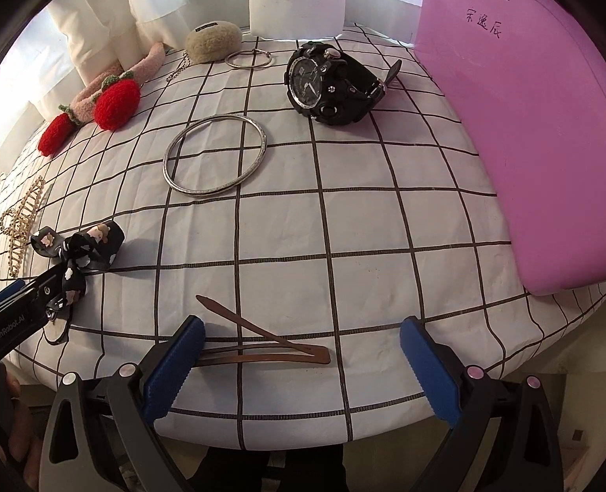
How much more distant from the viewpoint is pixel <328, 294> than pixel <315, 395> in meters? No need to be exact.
Approx. 0.02 metres.
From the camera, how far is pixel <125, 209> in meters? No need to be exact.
Approx. 0.13 metres.
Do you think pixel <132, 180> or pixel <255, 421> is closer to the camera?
Pixel <255, 421>.
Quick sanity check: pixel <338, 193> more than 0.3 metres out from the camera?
No.
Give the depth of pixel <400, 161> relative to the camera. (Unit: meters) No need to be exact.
Approx. 0.14 metres.
